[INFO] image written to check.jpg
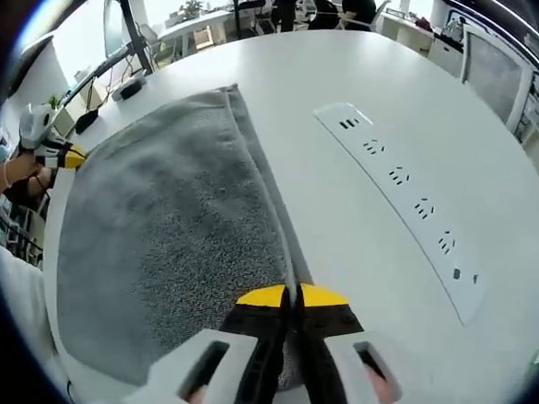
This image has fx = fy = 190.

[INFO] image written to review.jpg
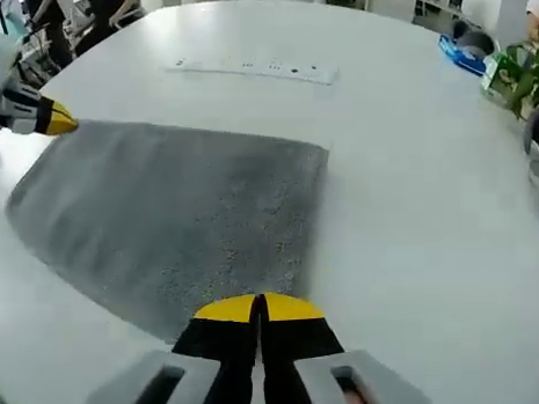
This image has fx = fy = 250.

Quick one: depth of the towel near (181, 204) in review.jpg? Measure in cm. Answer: 18.7 centimeters
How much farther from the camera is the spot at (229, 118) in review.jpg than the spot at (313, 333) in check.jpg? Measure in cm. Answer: 19.4 centimeters
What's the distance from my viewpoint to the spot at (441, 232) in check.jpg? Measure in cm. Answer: 12.9 centimeters
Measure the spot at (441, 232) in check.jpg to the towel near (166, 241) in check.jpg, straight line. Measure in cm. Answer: 24.7 centimeters
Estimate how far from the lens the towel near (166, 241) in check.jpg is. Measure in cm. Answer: 14.1 centimeters
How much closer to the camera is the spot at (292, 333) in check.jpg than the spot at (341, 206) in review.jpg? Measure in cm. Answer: 9.3 centimeters
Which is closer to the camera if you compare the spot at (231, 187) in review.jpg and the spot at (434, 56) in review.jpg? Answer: the spot at (231, 187) in review.jpg
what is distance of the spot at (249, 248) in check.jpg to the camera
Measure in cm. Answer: 13.1 centimeters
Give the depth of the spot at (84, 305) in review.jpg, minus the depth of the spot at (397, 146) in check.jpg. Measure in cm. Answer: -4.4 centimeters
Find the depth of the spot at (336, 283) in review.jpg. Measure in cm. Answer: 15.8 centimeters
